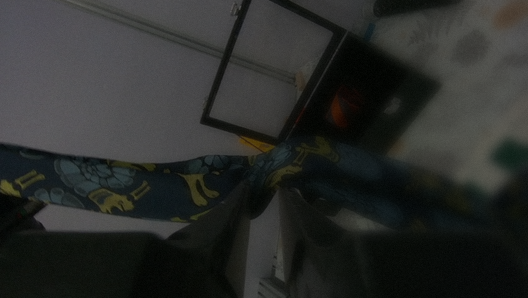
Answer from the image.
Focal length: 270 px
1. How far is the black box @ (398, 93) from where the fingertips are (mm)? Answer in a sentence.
Distance is 389 mm.
